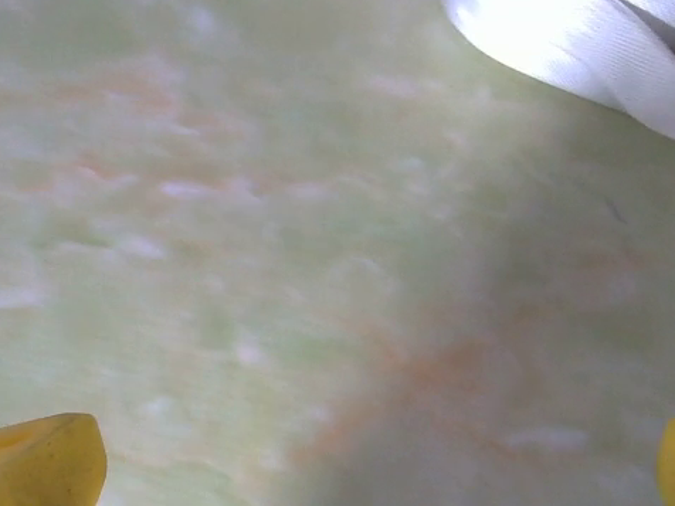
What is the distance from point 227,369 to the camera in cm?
19.9

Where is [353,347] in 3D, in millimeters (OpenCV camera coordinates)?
(6, 34, 199)

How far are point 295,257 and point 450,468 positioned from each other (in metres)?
0.09

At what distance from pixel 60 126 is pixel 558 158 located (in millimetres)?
192

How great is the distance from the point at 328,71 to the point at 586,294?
131mm

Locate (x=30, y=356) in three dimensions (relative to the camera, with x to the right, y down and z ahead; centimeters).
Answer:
(-10.7, 3.6, 20.2)

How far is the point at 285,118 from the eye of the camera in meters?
0.22

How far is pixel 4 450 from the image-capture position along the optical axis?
81mm

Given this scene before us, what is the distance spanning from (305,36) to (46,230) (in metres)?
0.12

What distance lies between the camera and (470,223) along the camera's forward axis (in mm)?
206

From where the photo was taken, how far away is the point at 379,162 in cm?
21.2

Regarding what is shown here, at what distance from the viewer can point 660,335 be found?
0.20m

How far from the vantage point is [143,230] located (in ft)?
0.69

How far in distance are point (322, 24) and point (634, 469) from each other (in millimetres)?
203

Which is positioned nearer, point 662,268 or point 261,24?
point 662,268

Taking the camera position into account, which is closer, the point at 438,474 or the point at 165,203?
the point at 438,474

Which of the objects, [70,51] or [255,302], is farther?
[70,51]

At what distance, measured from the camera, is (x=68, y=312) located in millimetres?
204

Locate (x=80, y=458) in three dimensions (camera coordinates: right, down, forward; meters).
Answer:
(-0.041, 0.033, 0.092)

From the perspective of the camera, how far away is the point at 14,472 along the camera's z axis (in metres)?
0.08

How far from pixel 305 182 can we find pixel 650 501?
6.53 inches
